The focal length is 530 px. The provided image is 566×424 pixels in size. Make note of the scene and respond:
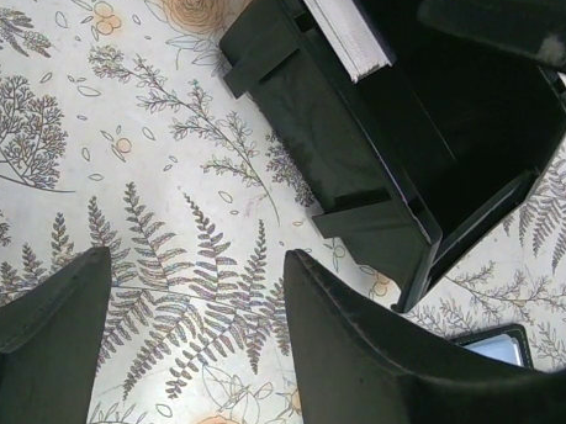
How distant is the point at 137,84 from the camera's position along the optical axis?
10.30 inches

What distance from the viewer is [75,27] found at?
251mm

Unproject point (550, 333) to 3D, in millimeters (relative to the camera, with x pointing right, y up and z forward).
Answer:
(168, -77, 367)

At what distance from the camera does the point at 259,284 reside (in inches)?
10.99

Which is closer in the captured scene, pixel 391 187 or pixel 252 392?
pixel 391 187

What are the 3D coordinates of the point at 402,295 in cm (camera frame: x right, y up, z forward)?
(5.6, -3.9, 26.5)

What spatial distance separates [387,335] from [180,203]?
189mm

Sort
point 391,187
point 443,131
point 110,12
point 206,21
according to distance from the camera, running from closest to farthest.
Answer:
point 391,187 → point 110,12 → point 206,21 → point 443,131

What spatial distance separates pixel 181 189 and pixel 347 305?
17.6 centimetres

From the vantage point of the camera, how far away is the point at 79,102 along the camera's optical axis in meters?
0.247

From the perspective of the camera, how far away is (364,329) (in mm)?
92

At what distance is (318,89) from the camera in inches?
9.17

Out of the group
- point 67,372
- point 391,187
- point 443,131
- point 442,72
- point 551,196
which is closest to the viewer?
point 67,372

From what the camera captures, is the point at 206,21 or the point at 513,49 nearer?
the point at 513,49

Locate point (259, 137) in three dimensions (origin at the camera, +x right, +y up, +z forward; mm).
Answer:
(-14, 41, 290)

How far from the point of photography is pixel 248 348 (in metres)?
0.272

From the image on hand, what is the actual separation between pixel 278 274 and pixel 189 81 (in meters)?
0.112

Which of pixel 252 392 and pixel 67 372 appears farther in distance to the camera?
pixel 252 392

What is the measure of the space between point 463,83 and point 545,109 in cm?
4.5

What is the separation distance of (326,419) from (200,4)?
24.2cm

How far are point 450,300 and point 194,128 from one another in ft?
0.603

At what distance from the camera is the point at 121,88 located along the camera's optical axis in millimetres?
258

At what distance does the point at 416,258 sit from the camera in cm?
24.4
